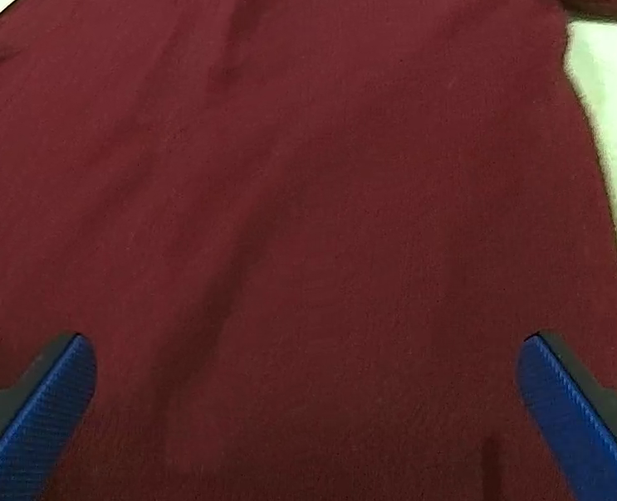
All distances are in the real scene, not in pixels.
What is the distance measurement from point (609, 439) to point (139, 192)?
0.693ft

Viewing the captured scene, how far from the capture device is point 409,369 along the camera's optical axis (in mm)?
158

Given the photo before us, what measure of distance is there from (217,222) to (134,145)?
0.077 m

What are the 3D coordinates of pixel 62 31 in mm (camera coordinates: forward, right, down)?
(324, -189, -161)

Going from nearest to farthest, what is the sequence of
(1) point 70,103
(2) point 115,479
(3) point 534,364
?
(3) point 534,364 < (2) point 115,479 < (1) point 70,103

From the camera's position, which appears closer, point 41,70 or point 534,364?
point 534,364

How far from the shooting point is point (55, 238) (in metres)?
0.222

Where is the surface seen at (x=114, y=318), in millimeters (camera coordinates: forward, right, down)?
(192, -78, 29)

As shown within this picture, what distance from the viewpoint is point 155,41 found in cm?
29.0

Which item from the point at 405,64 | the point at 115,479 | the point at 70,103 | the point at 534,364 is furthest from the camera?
the point at 70,103

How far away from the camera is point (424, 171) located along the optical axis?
7.58 inches

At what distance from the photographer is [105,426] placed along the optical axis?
170mm

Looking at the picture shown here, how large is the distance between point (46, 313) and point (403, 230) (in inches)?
6.15

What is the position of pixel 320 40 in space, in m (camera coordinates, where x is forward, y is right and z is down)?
(0.253, 0.007, -0.113)

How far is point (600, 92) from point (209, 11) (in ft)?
0.786

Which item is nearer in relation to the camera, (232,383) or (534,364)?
(534,364)

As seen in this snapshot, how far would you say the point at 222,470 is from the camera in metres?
0.155

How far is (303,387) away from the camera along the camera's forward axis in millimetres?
162

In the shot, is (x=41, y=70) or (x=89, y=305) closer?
(x=89, y=305)

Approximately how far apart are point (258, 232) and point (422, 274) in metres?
0.066

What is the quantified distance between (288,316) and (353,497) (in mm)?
67

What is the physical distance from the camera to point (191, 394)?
0.559 feet

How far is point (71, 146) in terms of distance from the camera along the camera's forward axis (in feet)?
0.838
